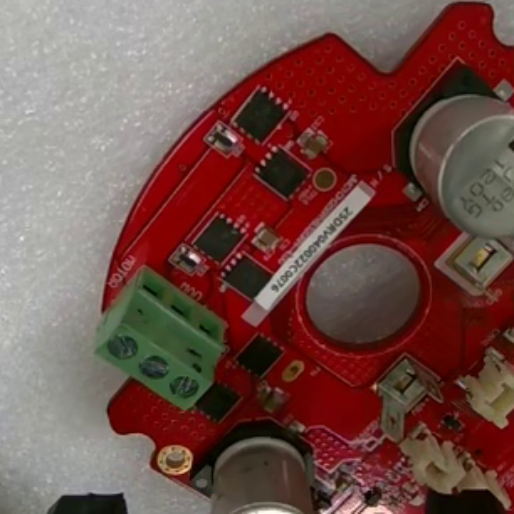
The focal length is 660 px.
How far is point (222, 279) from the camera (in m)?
0.10
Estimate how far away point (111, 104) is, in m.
0.09
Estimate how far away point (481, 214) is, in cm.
8.0
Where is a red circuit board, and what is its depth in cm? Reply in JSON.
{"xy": [335, 398], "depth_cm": 10.8}
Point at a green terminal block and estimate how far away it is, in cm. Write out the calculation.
Location: (153, 331)
Edges: (113, 304), (214, 374)
Apparent size = √((214 - 113)² + (374 - 304)²) = 123 px
Actual size ≈ 1.7 cm
Distance from the camera = focal length × actual size / apparent size = 660 × 1.7 / 123 = 9.1 cm
